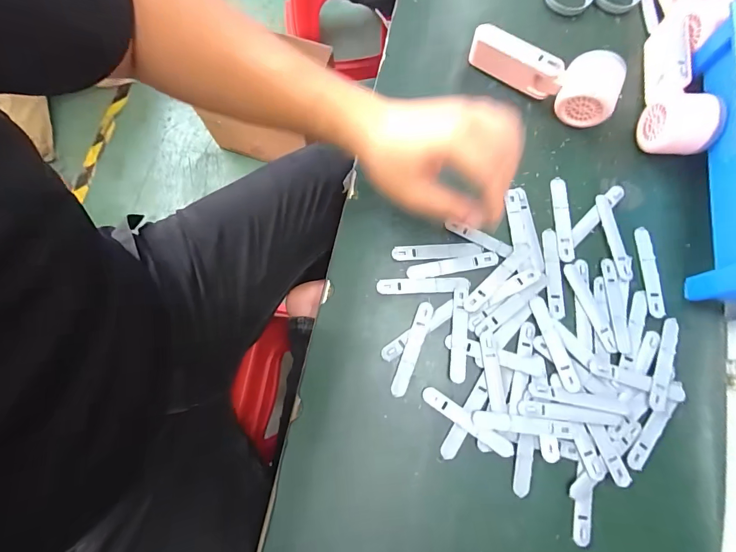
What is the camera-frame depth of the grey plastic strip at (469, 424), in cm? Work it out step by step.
Opposite edges: (423, 391), (513, 455)
Actual size parallel to the image plane ≈ 10.5 cm
Apparent size = √((513 - 423)² + (455 - 391)²) = 110 px
Focal length ≈ 370 px
Depth = focal length · actual size / apparent size = 370 · 10.5 / 110 = 35.3 cm
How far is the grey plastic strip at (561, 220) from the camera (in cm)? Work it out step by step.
Opposite edges: (556, 177), (567, 263)
Actual size parallel to the image plane ≈ 9.2 cm
Apparent size = √((567 - 556)² + (263 - 177)²) = 87 px
Depth = focal length · actual size / apparent size = 370 · 9.2 / 87 = 39.1 cm
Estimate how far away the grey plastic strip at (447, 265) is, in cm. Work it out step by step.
Opposite edges: (406, 274), (498, 257)
Actual size parallel to the image plane ≈ 9.8 cm
Apparent size = √((498 - 406)² + (274 - 257)²) = 94 px
Depth = focal length · actual size / apparent size = 370 · 9.8 / 94 = 38.6 cm
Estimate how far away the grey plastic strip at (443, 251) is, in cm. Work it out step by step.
Opposite edges: (391, 254), (482, 249)
Actual size parallel to the image plane ≈ 9.6 cm
Apparent size = √((482 - 391)² + (254 - 249)²) = 91 px
Depth = focal length · actual size / apparent size = 370 · 9.6 / 91 = 39.0 cm
